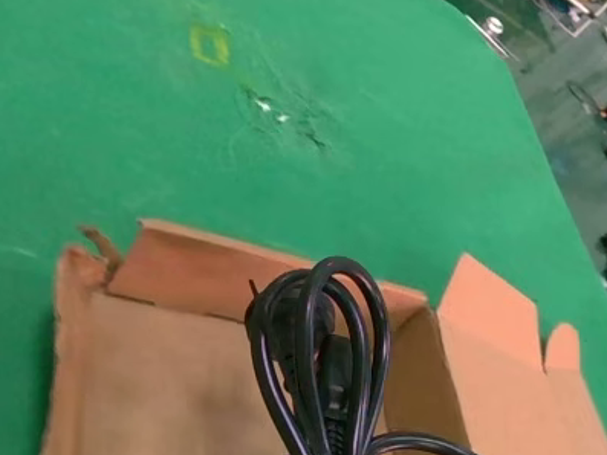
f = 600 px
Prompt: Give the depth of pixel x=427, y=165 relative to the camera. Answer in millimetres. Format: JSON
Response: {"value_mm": 544}

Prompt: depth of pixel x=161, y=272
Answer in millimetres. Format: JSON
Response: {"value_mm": 286}

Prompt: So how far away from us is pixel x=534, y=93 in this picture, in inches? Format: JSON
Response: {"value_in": 127.7}

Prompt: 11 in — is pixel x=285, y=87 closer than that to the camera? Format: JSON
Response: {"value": false}

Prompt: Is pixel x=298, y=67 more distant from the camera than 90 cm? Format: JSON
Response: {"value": false}

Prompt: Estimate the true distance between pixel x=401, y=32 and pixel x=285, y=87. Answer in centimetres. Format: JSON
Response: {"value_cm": 24.5}

